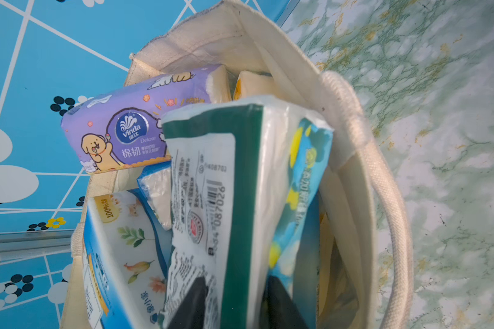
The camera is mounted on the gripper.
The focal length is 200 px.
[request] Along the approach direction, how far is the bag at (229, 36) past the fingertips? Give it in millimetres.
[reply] Looks like 120 mm.
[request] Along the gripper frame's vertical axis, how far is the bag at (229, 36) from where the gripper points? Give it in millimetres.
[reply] It's 104 mm up in the gripper's frame.
